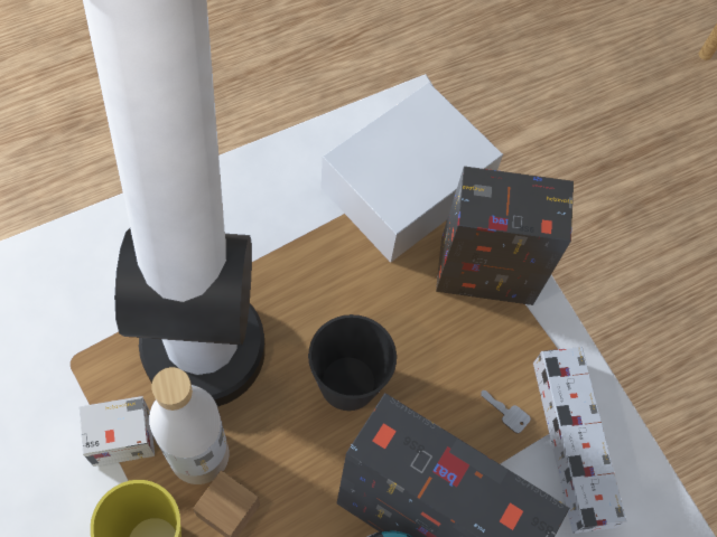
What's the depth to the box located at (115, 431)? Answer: 90.7 cm
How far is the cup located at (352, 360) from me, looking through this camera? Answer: 100.0 cm
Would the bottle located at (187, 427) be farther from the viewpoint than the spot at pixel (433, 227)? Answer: no
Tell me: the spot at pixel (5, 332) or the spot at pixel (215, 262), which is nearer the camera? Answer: the spot at pixel (215, 262)
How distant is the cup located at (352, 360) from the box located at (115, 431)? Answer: 25.1 cm
